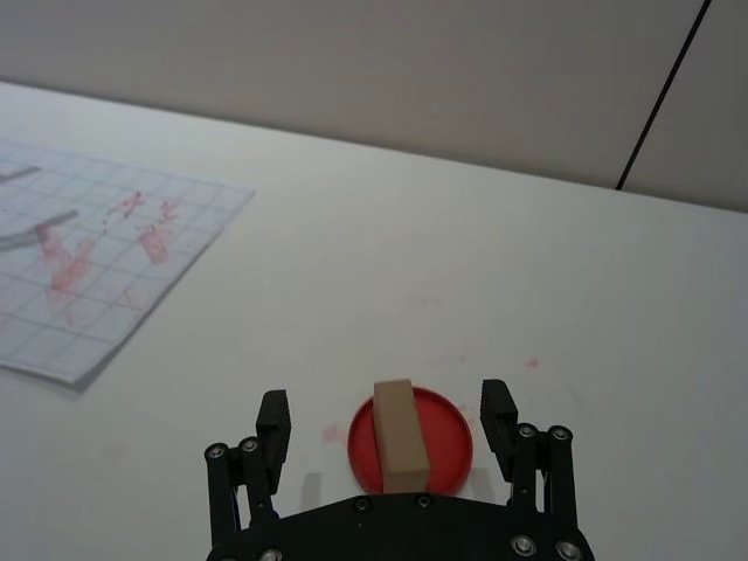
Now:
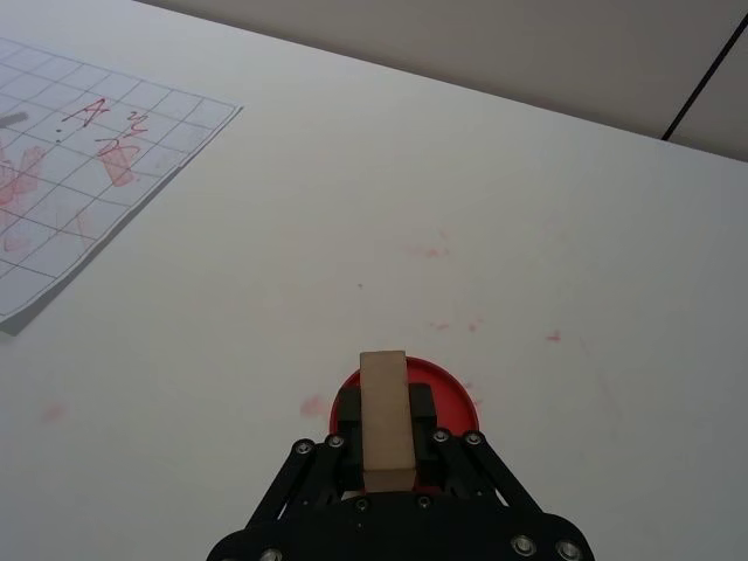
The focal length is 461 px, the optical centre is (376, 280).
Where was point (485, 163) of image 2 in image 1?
[464, 221]
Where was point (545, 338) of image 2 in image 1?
[525, 364]
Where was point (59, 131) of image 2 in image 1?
[104, 223]
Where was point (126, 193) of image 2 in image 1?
[164, 270]
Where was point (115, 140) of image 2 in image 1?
[151, 227]
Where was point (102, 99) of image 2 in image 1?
[138, 194]
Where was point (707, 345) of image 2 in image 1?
[666, 359]
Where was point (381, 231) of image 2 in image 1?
[379, 285]
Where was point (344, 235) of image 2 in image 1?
[348, 291]
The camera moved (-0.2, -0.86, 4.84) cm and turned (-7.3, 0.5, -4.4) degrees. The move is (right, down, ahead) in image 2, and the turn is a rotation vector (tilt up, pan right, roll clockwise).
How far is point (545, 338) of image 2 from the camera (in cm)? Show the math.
In image 1: (525, 364)
Lens distortion: small
Corrected for the turn = (525, 364) rotated by (7.3, -0.5, 4.4) degrees = (514, 315)
Disparity in x = 514 - 545 = -31 px
Pixels from centre = 514 - 376 = 138 px
Depth = (focal length × move right - pixels from centre × move ahead) / disparity = (461 × (-0.2) - 138 × 4.84) / (-31) = (-92.2 - 667.92) / (-31) = -760.12 / (-31) = 24.5 cm
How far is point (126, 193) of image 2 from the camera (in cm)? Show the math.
In image 1: (164, 270)
Lens distortion: small
Corrected for the turn = (164, 270) rotated by (7.3, -0.5, 4.4) degrees = (160, 194)
Disparity in x = 160 - 126 = 34 px
Pixels from centre = 160 - 376 = -216 px
Depth = (focal length × move right - pixels from centre × move ahead) / disparity = (461 × (-0.2) - (-216) × 4.84) / 34 = (-92.2 - (-1045.44)) / 34 = 953.24 / 34 = 28.0 cm
